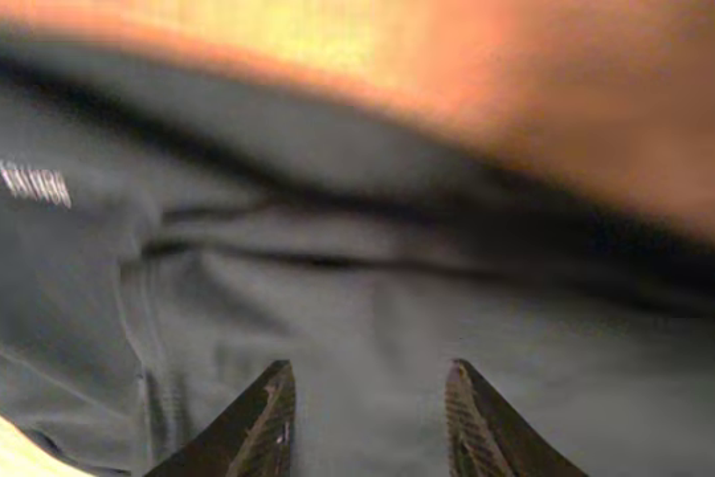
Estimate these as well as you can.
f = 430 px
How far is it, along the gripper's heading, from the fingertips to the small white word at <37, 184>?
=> 0.101 m
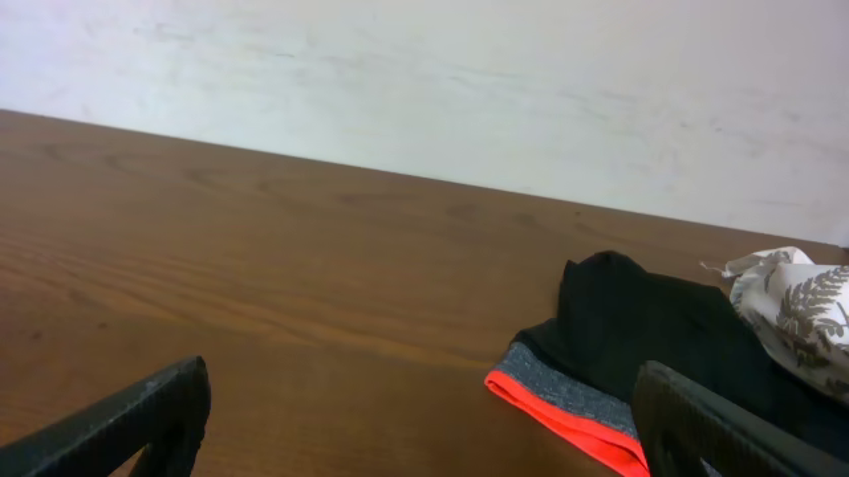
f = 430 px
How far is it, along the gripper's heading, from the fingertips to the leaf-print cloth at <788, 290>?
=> 0.198 m
